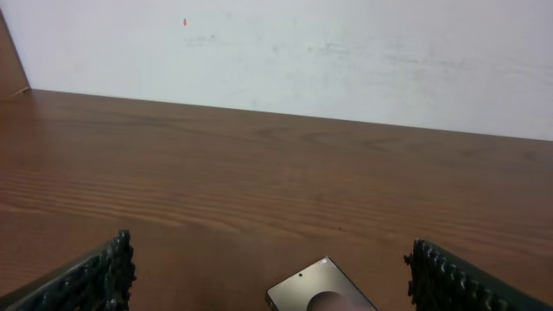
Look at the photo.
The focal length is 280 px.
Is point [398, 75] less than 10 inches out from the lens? No.
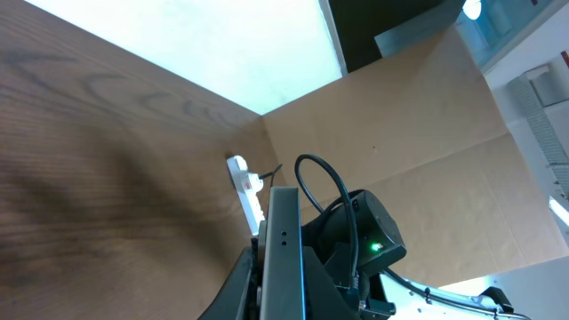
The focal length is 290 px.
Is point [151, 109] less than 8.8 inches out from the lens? No.
